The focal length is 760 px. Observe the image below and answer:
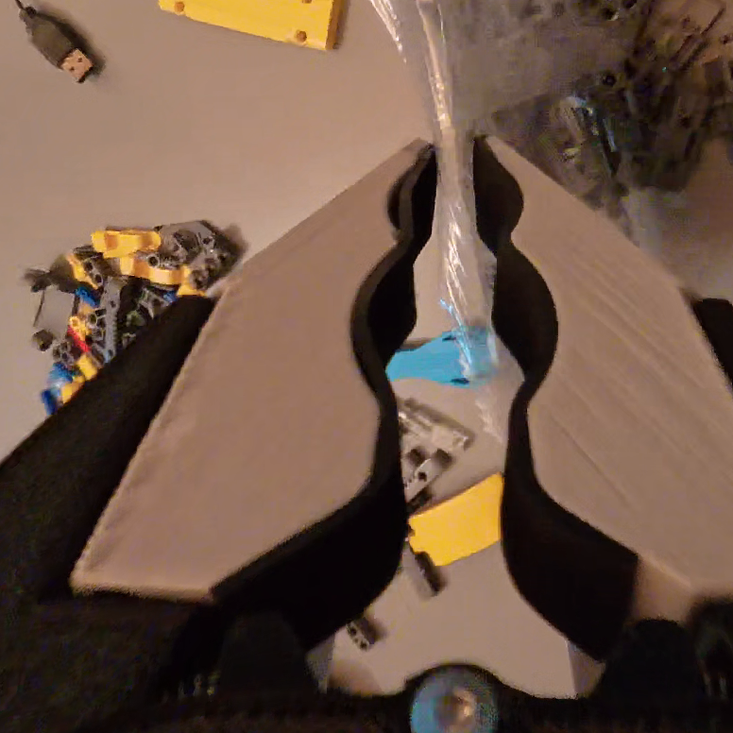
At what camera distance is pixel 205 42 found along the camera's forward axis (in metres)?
0.34

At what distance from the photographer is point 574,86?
0.24m

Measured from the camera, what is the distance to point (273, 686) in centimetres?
6.3

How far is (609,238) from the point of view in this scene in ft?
0.34

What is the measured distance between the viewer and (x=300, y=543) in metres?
0.07
